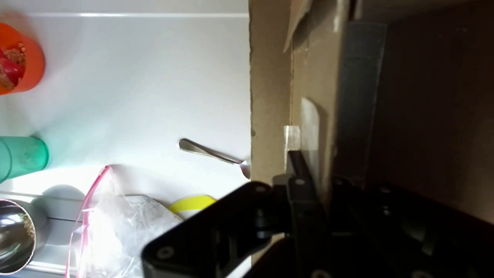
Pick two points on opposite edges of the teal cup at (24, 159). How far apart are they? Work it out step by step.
Actual size ≈ 6.5 cm
Edges: (24, 136), (24, 174)
Size in pixels = 174 - 136 = 38 px
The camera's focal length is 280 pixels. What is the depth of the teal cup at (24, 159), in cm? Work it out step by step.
Distance = focal length × actual size / size in pixels = 280 × 6.5 / 38 = 47.9 cm
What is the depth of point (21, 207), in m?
0.46
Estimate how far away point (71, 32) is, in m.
0.49
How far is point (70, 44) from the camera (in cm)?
49.4
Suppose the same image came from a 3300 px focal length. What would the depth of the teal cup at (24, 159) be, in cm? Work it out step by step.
Distance = focal length × actual size / size in pixels = 3300 × 6.5 / 38 = 564.5 cm
